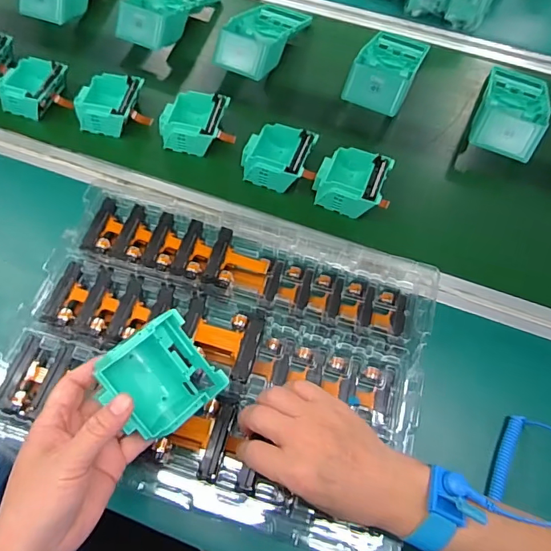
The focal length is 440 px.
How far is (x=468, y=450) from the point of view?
62.7cm

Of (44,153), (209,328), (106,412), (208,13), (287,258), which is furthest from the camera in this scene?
(208,13)

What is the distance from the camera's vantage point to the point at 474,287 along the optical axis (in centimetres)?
49.2

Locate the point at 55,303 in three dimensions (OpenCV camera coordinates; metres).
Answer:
(-0.214, 0.027, 0.421)

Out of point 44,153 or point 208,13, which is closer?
point 44,153

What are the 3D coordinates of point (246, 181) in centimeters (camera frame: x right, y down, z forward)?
(-3.7, -11.9, 55.8)

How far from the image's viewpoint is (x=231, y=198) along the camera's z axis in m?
0.556

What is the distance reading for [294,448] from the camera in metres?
0.311

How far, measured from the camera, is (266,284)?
1.529ft

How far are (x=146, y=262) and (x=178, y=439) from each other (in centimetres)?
17.8

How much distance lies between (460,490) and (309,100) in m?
0.532

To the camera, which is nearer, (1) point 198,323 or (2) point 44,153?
(1) point 198,323

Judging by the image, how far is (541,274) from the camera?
0.724m

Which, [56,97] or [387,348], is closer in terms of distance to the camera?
[387,348]

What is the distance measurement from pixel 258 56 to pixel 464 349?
0.489m

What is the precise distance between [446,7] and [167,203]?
22.89 inches

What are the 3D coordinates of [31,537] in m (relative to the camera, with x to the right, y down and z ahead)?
(-0.148, 0.159, 0.259)

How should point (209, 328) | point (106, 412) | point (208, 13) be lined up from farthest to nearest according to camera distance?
point (208, 13) > point (209, 328) > point (106, 412)

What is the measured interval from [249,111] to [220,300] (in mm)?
306

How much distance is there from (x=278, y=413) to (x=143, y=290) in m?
0.191

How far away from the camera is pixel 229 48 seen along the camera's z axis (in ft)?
2.030

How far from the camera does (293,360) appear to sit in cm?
42.7

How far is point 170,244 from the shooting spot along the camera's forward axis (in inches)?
18.08
